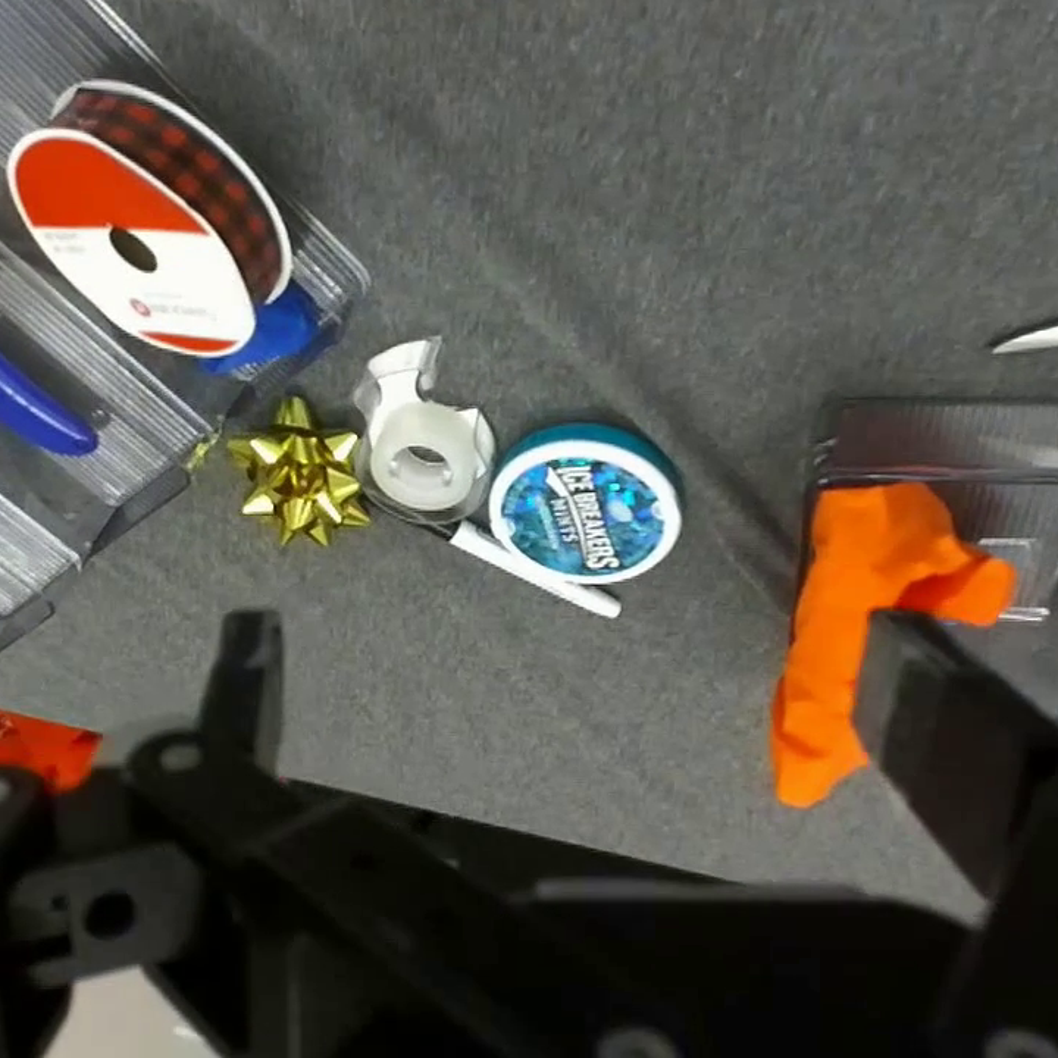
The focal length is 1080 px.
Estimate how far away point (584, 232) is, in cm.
37.3
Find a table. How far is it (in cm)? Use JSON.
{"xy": [579, 160], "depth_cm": 35.6}
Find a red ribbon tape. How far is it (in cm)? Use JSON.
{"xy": [153, 215], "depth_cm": 35.4}
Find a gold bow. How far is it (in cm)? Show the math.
Location: (297, 469)
Edge pixels: (282, 400), (317, 545)
Size in the image = sqrt((317 - 282)**2 + (545 - 400)**2) = 149 px
Physical size ~ 6.9 cm
Distance = focal length * physical size / size in the image = 1080 * 6.9 / 149 = 50.0 cm
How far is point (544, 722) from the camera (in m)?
0.558
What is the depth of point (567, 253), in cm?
37.9
